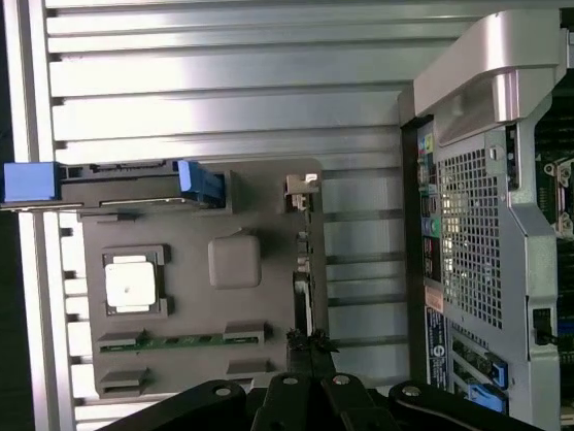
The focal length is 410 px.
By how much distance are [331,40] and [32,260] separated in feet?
1.129

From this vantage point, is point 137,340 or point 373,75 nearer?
point 137,340

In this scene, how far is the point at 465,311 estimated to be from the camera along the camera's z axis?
0.947 ft

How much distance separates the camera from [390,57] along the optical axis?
14.98 inches

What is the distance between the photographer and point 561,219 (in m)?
0.363

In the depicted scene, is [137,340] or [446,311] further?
[137,340]

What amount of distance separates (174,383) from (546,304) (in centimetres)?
30.7

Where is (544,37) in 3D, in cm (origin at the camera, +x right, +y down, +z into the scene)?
(13.6, -9.4, 21.2)

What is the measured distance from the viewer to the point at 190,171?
0.697 ft

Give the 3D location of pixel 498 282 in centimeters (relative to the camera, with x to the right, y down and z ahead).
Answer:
(12.9, 4.0, 24.4)

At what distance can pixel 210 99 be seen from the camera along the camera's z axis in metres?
0.378

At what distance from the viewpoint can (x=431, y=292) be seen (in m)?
0.352

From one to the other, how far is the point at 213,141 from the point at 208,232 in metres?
0.084

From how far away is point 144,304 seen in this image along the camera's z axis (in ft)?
1.165

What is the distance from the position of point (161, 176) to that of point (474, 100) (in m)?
0.198

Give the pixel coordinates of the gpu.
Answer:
[306, 273]

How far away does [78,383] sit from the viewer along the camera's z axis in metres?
0.375
